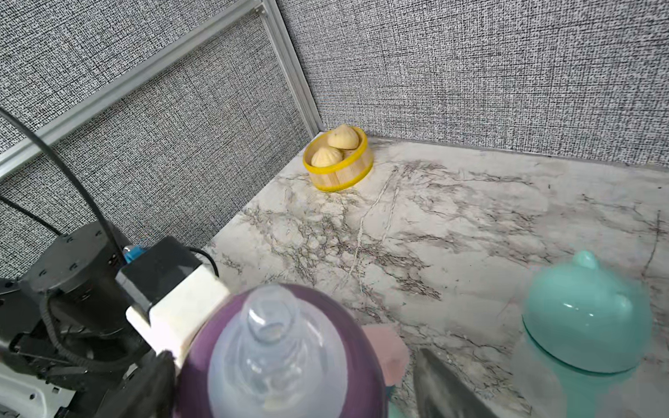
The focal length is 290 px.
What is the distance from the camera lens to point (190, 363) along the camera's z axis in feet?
0.273

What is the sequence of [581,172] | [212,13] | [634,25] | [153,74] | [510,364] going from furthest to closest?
1. [212,13]
2. [153,74]
3. [581,172]
4. [634,25]
5. [510,364]

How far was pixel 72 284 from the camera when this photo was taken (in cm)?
17.3

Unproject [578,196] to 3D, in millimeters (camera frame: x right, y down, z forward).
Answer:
(368, -19, 500)

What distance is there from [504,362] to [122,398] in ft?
1.369

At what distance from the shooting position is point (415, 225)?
0.560 metres

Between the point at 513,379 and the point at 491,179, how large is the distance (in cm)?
32.8

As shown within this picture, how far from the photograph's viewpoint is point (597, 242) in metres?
0.444

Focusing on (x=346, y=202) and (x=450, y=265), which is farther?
(x=346, y=202)

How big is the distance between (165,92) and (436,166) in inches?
25.56

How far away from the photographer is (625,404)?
1.066 ft

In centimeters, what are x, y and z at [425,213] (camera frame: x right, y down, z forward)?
(16.6, 0.7, 57.4)

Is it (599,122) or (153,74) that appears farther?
(153,74)

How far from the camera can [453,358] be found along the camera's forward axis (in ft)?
1.291

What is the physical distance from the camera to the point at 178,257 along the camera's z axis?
5.19 inches

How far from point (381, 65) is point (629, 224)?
49.9cm

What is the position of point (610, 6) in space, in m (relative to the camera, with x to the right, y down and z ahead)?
(0.345, -0.239, 0.415)

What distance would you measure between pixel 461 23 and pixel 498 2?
59 mm

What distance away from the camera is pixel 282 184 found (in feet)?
2.672

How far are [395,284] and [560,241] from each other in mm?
233

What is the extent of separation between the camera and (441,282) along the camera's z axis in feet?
1.539

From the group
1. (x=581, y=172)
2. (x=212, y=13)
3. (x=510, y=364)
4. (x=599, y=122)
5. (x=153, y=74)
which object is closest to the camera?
(x=510, y=364)
